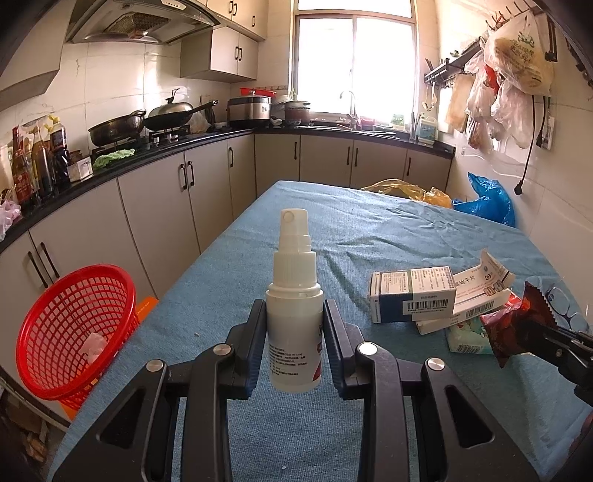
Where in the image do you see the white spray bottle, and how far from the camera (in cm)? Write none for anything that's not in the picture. <295, 315>, 10cm
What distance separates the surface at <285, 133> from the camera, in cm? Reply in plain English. Looks like 147cm.
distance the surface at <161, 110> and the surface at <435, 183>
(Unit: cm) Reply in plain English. Just about 180cm.
